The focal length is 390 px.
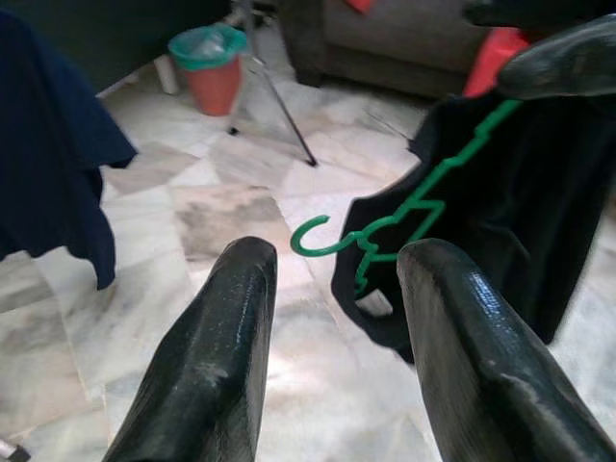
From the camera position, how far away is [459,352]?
6.6 cm

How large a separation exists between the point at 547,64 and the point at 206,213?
1132mm

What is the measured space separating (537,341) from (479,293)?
0.46 inches

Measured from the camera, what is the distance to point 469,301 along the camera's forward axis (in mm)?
68

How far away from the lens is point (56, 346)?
0.915 metres

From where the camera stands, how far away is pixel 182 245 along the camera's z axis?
1113 mm

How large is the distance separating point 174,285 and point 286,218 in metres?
0.371

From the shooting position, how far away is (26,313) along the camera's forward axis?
97.3cm

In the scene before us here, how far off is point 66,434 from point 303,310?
0.563 meters

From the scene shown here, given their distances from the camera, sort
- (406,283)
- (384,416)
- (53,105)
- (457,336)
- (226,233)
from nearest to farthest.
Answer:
(457,336)
(406,283)
(53,105)
(384,416)
(226,233)

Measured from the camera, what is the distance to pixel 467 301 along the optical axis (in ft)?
0.223

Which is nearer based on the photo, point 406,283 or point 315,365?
point 406,283

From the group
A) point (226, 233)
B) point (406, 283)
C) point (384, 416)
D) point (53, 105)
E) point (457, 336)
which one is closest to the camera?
point (457, 336)

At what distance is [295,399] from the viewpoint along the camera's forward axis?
0.845m

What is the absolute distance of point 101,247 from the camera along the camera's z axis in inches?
34.34

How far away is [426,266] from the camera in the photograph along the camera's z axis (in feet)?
0.259

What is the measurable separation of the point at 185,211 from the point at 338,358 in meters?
0.652

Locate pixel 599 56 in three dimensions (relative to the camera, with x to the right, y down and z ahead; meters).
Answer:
(0.095, -0.058, 0.129)

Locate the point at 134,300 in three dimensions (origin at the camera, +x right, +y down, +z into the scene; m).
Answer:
(-0.460, 0.183, 0.995)

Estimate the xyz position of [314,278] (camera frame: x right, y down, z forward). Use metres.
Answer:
(0.005, 0.131, 1.036)

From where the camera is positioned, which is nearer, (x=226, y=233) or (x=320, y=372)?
(x=320, y=372)

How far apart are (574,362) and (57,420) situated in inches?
45.53
